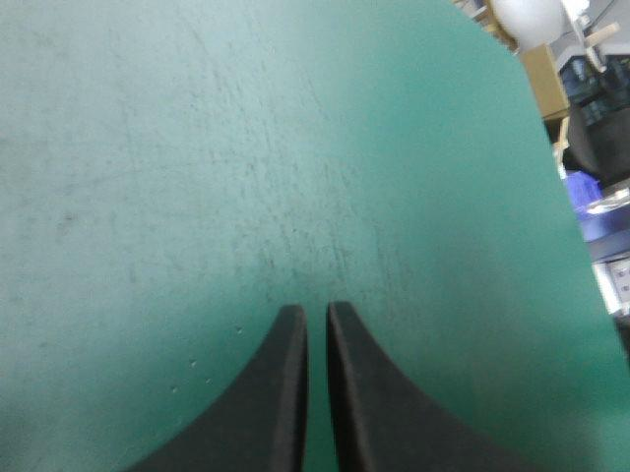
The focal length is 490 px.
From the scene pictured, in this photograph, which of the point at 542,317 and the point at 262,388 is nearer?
the point at 262,388

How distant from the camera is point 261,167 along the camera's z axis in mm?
307

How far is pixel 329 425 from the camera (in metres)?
0.269

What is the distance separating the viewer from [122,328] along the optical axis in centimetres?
20.6

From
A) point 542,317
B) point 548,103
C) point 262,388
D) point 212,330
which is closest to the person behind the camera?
point 262,388

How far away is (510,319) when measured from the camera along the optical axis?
0.502 meters

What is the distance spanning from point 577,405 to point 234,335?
483 millimetres

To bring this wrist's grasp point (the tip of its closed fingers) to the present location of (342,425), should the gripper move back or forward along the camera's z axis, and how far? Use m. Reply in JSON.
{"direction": "back", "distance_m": 0.030}

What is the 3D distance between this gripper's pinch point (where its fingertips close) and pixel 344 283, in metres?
0.206

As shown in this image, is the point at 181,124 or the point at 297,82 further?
the point at 297,82

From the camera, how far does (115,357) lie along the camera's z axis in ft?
0.655

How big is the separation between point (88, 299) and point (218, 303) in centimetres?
6.4

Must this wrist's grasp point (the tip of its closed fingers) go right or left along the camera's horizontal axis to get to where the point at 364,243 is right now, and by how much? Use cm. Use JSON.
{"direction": "right", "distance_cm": 3.8}

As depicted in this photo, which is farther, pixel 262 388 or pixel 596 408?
pixel 596 408

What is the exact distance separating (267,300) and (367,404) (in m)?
0.199

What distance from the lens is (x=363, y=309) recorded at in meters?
0.329

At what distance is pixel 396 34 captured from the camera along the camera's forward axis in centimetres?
56.5

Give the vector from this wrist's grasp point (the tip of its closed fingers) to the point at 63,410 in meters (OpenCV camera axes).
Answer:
(-0.092, 0.041, 0.059)

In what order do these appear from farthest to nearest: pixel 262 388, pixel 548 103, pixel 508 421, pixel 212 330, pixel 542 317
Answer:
pixel 548 103, pixel 542 317, pixel 508 421, pixel 212 330, pixel 262 388

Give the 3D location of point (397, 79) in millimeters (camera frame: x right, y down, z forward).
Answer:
(91, -141, 517)

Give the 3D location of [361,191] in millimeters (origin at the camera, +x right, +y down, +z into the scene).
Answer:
(40, -16, 383)

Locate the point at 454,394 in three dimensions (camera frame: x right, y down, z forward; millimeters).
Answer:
(109, 140, 373)

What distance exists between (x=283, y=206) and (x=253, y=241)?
0.129ft

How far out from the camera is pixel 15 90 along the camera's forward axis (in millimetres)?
211

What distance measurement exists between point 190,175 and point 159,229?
4.0 centimetres

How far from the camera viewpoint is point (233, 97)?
12.32 inches

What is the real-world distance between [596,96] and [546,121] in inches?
164.53
